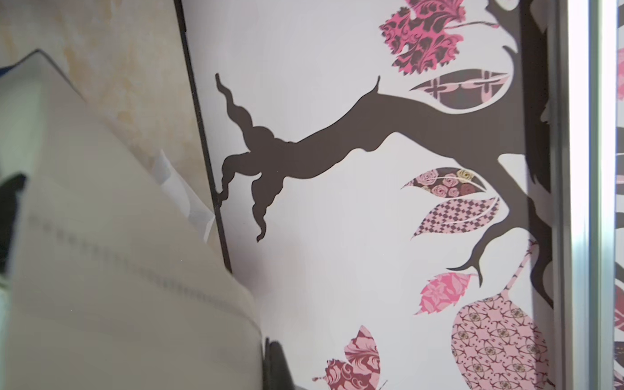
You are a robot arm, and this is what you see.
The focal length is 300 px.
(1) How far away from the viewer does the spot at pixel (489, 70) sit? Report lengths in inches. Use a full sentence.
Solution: In this image, the depth of the spot at pixel (489, 70) is roughly 13.3 in.
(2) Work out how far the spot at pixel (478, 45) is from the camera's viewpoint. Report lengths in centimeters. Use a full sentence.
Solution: The spot at pixel (478, 45) lies at roughly 33.5 cm from the camera.
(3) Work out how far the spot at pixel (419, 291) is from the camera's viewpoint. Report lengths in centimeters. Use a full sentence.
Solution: The distance between the lens and the spot at pixel (419, 291) is 41.8 cm.
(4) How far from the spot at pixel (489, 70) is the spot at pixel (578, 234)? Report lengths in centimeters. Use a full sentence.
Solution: The actual distance between the spot at pixel (578, 234) and the spot at pixel (489, 70) is close to 16.2 cm.
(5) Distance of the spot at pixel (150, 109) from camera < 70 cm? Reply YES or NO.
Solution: YES.
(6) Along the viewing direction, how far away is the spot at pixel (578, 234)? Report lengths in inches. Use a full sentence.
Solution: The z-distance from the camera to the spot at pixel (578, 234) is 12.5 in.
